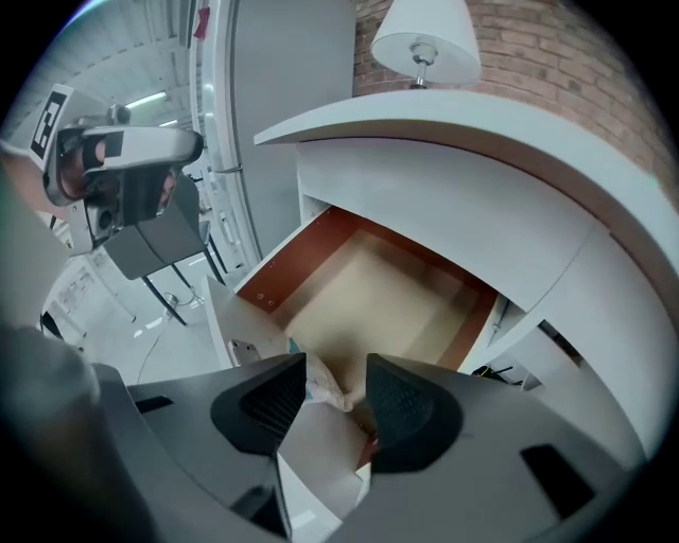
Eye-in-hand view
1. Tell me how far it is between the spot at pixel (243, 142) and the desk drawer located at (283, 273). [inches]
Around 17.5 in
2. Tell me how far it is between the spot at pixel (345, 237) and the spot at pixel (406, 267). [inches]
Around 5.4 in
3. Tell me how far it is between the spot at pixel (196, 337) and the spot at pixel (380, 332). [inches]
Around 59.5 in
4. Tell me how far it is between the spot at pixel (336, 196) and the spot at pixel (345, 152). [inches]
Around 2.2 in
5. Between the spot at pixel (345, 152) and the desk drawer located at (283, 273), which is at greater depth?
The desk drawer located at (283, 273)
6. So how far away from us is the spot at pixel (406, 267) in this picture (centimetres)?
Around 28.3 cm
